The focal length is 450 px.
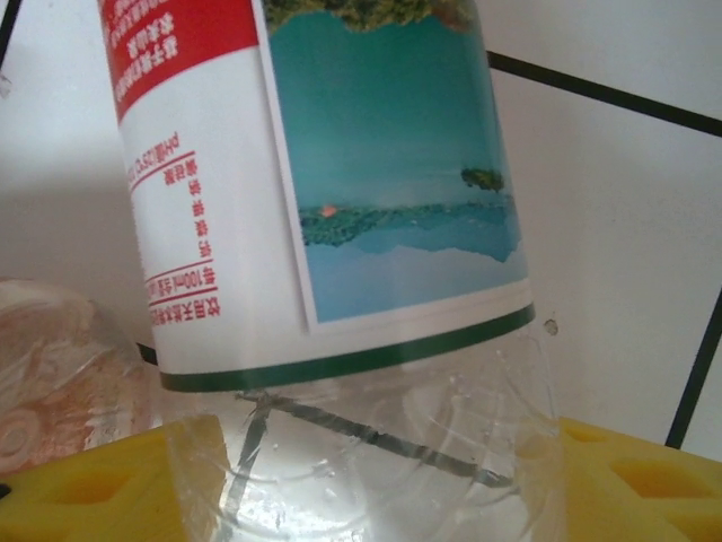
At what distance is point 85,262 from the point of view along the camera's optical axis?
0.391 ft

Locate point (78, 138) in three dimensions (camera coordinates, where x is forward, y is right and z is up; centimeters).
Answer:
(11.9, -7.6, 3.7)

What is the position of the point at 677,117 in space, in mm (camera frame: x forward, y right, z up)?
(108, 77, 38)

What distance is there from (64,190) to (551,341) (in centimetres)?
13.4

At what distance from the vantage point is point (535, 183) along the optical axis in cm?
11.0

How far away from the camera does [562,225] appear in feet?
0.360

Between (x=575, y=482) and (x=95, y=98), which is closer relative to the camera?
(x=575, y=482)

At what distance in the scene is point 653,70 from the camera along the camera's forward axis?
10.8 centimetres

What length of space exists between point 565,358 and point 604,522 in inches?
2.10

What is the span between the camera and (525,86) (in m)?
0.110

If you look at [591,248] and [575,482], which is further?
[591,248]

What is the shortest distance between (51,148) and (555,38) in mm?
135

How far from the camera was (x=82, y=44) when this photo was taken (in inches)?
4.66

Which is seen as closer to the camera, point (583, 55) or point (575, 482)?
point (575, 482)

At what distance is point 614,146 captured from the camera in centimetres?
10.9

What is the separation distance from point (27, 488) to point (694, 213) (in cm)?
14.4

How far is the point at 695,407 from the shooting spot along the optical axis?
10.8 cm
